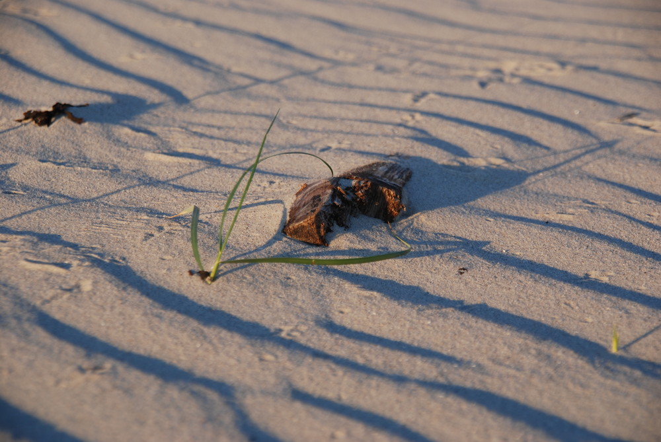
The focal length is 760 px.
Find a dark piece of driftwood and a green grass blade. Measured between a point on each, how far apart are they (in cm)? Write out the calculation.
Dark piece of driftwood: pixel (347, 201), depth ≈ 65.2 cm
Green grass blade: pixel (240, 201), depth ≈ 58.2 cm
Gap across the image ≈ 8.3 cm
Depth gap = 65.2 - 58.2 = 7.0 cm
Total distance = sqrt(gap across the image^2 + depth gap^2) = sqrt(8.3^2 + 7.0^2) = 10.9 cm
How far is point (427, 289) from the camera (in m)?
0.601
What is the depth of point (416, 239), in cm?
65.8
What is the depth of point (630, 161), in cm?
81.3
